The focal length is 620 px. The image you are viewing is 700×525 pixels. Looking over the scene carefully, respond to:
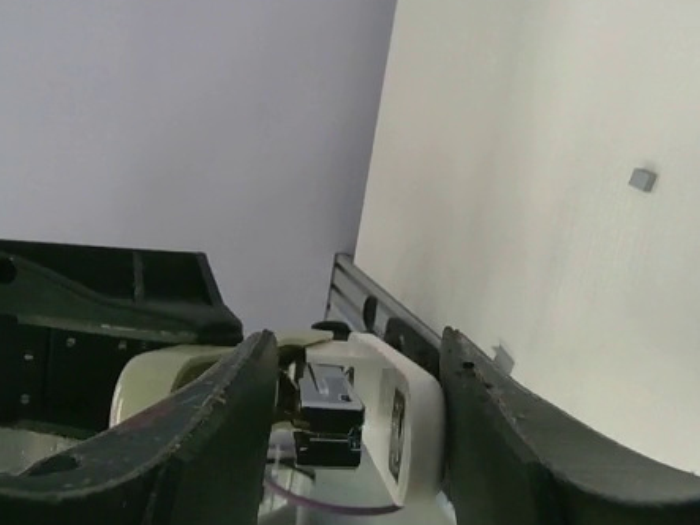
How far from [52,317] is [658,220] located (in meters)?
0.30

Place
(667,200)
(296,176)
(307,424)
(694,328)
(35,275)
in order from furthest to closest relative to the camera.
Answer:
(296,176)
(667,200)
(694,328)
(35,275)
(307,424)

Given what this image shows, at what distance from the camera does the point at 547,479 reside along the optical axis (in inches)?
2.64

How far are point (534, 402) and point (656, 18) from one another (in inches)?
13.18

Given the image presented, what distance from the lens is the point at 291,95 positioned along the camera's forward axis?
0.77 meters

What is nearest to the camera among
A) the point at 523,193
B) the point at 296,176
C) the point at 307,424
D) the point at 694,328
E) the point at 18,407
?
the point at 307,424

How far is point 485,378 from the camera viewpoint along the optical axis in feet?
0.35

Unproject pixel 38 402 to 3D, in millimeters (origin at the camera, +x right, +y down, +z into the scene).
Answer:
(-105, 47, 212)

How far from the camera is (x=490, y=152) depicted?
1.662 ft

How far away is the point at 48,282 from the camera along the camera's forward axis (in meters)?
0.18

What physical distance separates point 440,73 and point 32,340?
485 mm

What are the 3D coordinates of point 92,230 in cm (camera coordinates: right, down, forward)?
(-30.4, -3.8, 74.0)

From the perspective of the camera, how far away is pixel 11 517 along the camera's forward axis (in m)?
0.04

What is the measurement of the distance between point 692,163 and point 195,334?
0.28 m

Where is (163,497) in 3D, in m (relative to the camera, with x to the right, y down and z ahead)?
(-0.021, 0.026, 0.070)

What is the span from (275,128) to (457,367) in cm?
68.9

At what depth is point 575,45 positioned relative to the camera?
41.5 cm

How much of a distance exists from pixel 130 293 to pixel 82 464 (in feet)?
0.49

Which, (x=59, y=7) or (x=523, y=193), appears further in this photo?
(x=59, y=7)

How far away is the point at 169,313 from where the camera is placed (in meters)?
0.17

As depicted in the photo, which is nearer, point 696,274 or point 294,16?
point 696,274

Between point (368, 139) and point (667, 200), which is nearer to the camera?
point (667, 200)

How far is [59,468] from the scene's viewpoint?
74 mm
